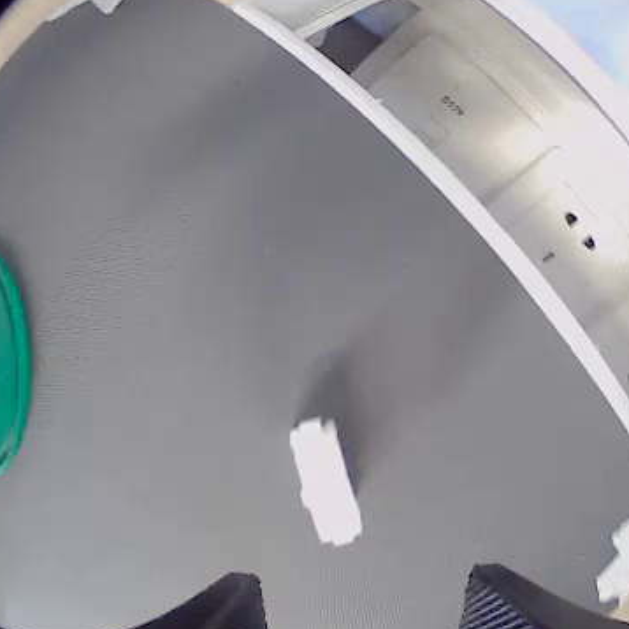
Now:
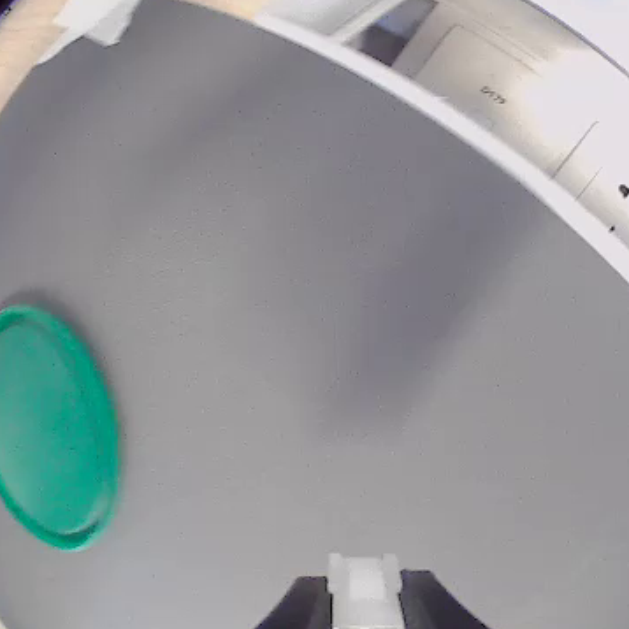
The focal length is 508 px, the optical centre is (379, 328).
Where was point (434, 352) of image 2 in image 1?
[320, 348]
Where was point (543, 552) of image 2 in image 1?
[411, 566]
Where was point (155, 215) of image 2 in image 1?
[99, 180]
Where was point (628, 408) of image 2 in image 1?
[518, 438]
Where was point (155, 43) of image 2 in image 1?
[140, 17]
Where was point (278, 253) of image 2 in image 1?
[193, 232]
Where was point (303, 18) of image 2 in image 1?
[274, 10]
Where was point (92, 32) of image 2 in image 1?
out of view
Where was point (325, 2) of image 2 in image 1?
out of view
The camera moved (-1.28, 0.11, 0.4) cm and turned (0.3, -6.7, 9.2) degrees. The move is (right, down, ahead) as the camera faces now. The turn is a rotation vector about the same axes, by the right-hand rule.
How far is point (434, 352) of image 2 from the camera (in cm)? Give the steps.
In image 1: (320, 348)
Lens distortion: small
Without the rotation = (320, 348) rotated by (-0.3, 6.7, -9.2) degrees = (384, 355)
Disparity in x = 384 − 434 = -50 px
Pixels from centre = 384 − 379 = 5 px
Depth = (focal length × move right − pixels from centre × move ahead) / disparity = (508 × (-1.28) − 5 × 0.4) / (-50) = (-650.24 − 2) / (-50) = -652.24 / (-50) = 13.0 cm
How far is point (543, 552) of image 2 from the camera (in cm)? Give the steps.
In image 1: (411, 566)
Lens distortion: too large to triangulate
Depth ≈ 12.6 cm
